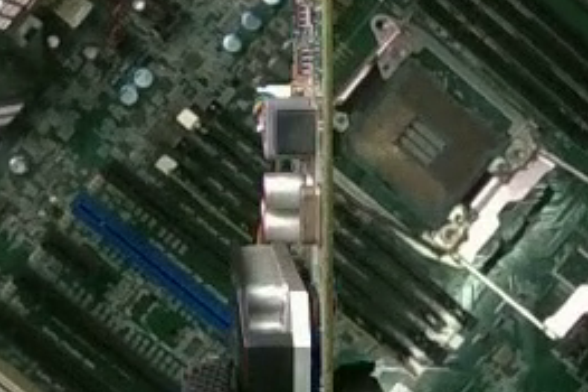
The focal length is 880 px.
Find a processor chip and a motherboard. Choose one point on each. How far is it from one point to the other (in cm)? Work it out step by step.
Processor chip: at (416, 137), depth ≈ 38.6 cm
Motherboard: at (530, 225), depth ≈ 39.0 cm
Difference across the image ≈ 6.5 cm
Depth difference = 39.0 - 38.6 = 0.4 cm
Total distance = sqrt(difference across the image^2 + depth difference^2) = sqrt(6.5^2 + 0.4^2) = 6.5 cm
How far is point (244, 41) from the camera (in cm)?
38.3
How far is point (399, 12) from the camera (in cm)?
38.5
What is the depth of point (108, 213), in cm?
38.0
